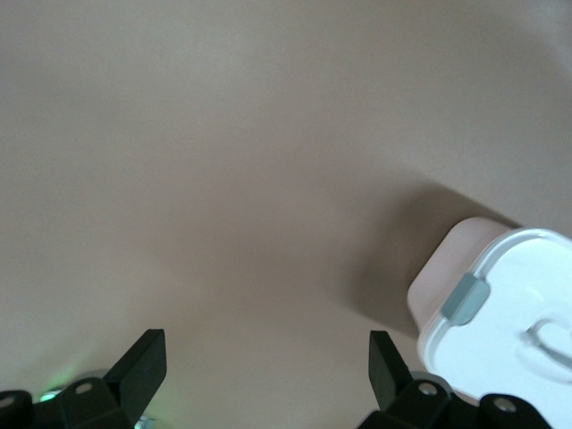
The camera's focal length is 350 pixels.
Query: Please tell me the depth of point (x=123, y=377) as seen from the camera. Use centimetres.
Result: about 11.6 centimetres
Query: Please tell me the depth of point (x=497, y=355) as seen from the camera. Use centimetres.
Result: about 44.8 centimetres
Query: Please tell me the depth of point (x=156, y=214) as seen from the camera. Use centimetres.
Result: about 55.1 centimetres
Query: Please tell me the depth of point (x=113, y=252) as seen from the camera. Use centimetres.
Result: about 57.1 centimetres
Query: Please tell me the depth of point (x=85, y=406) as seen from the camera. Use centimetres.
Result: about 9.6 centimetres
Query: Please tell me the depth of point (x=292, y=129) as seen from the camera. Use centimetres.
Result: about 51.3 centimetres
